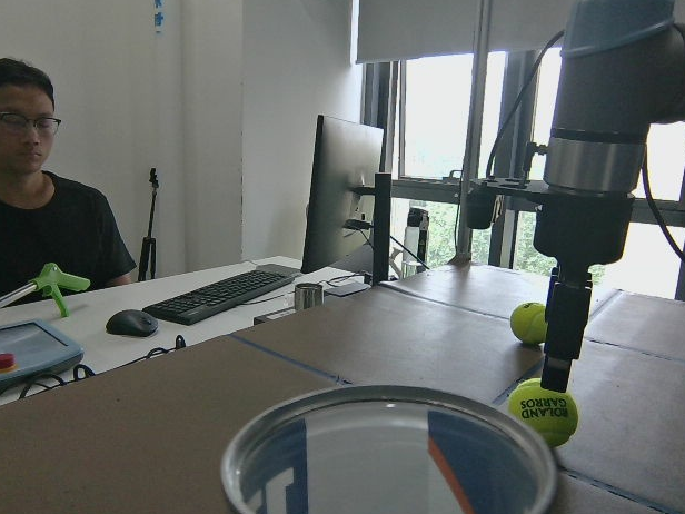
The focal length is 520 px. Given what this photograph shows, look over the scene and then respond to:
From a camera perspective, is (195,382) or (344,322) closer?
(195,382)

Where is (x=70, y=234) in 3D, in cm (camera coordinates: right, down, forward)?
(-73.0, -6.1, 139.2)

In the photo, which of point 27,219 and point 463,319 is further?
point 27,219

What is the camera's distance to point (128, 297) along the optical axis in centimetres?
129.1

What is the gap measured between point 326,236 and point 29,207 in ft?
2.628

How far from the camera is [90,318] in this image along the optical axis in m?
1.133

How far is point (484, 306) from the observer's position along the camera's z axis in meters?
1.005

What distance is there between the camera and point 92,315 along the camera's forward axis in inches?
45.25

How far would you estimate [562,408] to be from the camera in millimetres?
501

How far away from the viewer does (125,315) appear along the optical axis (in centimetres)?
107.0

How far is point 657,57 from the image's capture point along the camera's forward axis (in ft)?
1.216

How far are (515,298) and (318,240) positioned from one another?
0.429 m

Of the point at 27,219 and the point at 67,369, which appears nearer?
the point at 67,369

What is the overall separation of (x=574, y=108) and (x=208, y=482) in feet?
1.416

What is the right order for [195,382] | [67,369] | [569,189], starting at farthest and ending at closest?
[67,369] → [195,382] → [569,189]

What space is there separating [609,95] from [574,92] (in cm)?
2.5

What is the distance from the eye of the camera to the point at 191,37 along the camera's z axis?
7.936 feet

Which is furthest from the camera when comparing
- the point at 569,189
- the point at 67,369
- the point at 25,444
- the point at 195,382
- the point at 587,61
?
the point at 67,369

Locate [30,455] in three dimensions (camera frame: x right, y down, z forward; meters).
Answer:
(-0.288, 0.183, 0.477)

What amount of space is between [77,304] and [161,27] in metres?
1.701

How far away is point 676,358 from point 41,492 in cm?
83.2

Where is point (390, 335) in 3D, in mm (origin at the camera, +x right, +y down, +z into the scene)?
(78, 126, 830)

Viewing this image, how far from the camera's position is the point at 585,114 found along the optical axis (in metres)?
0.391
